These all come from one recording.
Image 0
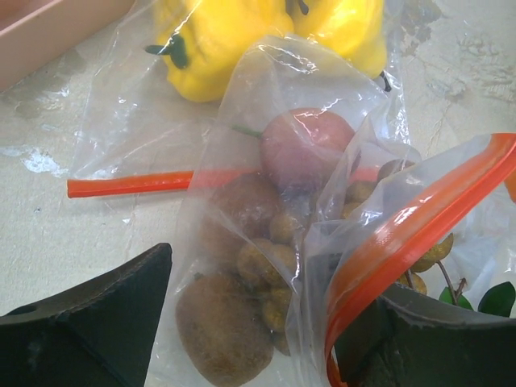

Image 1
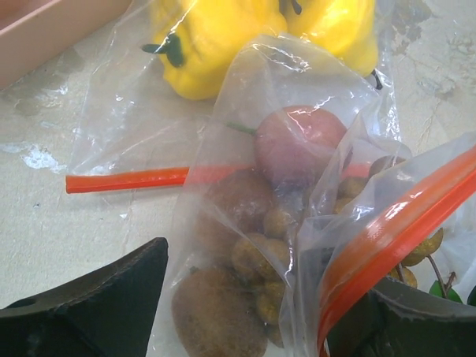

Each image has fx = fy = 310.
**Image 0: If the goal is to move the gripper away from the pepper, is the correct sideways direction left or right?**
left

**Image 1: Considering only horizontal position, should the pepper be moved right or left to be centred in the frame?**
left

